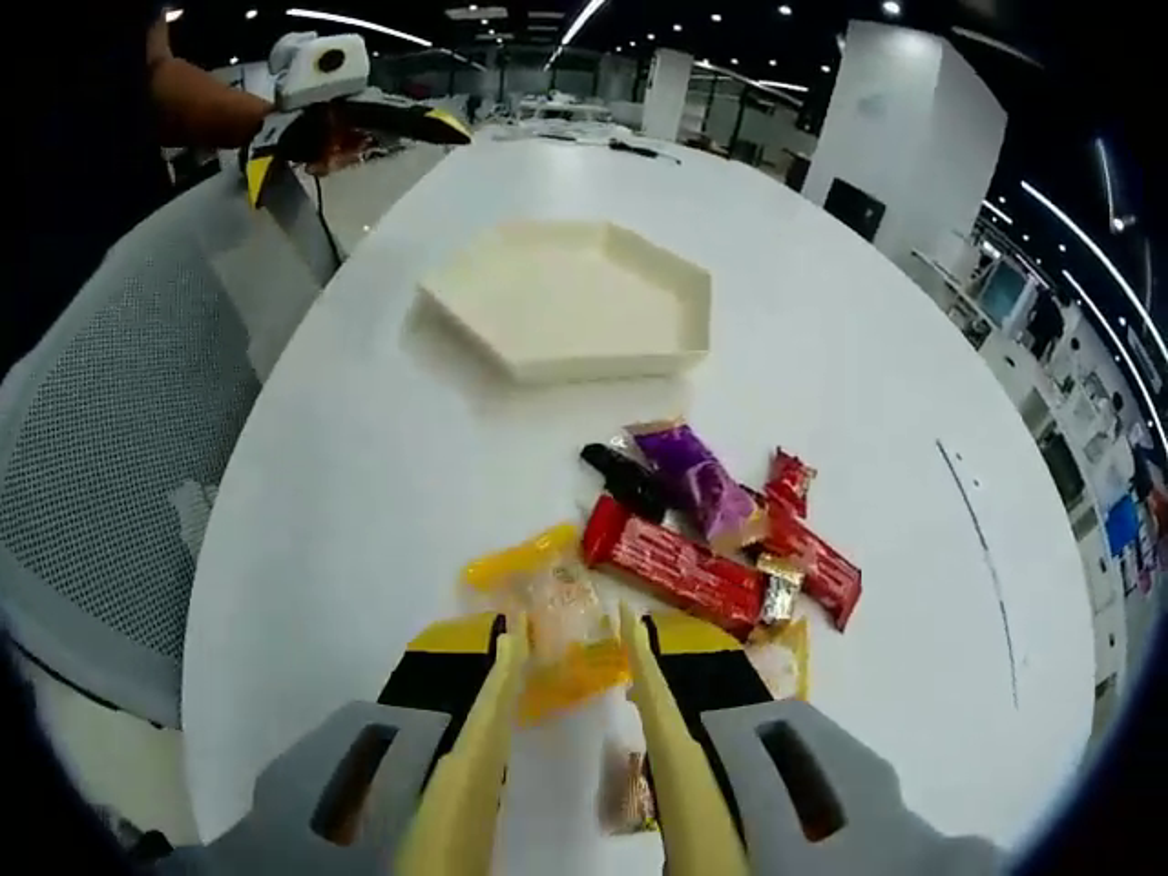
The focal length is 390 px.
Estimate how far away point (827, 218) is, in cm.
85.3
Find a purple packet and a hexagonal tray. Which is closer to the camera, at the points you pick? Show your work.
Purple packet: at (732, 521), depth ≈ 15.7 cm
Hexagonal tray: at (566, 300), depth ≈ 27.8 cm
Depths: 15.7 < 27.8
Closer to the camera: purple packet
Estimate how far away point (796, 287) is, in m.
0.386
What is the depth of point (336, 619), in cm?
13.0
